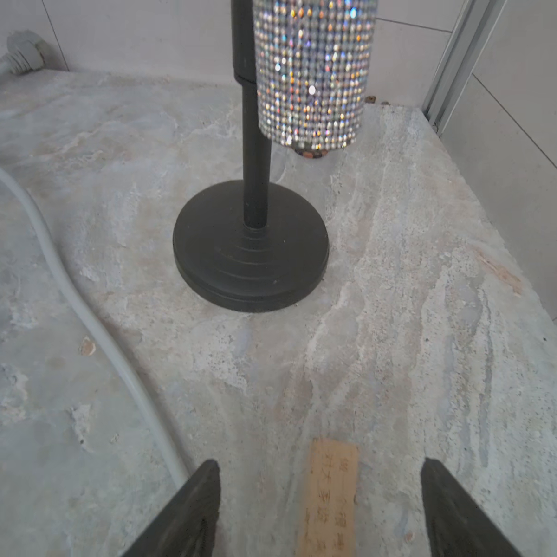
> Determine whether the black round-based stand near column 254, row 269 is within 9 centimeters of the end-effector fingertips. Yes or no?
no
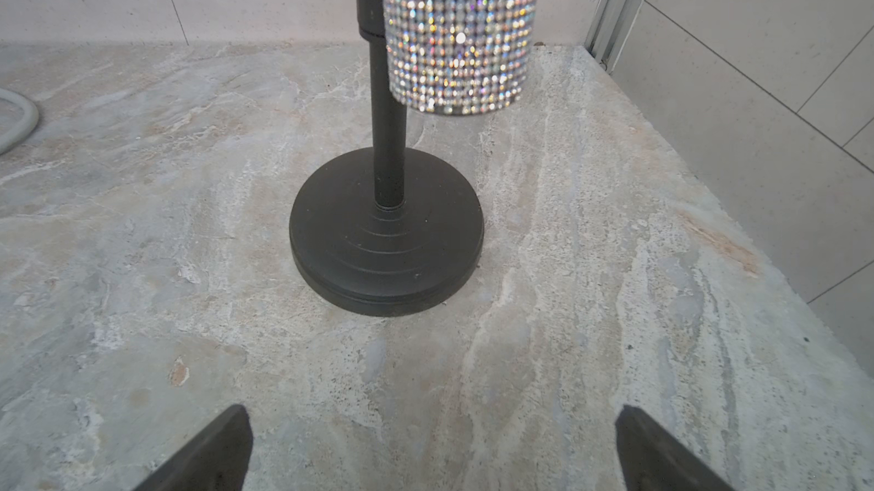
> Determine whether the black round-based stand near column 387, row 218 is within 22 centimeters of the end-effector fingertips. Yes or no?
yes
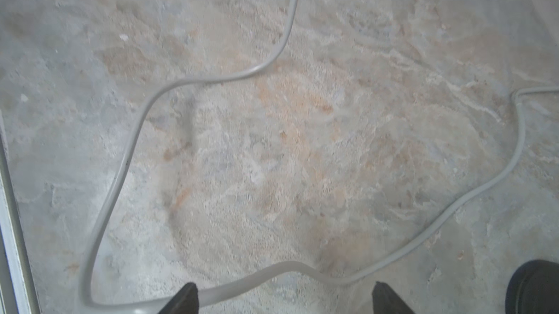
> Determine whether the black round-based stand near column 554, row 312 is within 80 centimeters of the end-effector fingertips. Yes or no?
yes
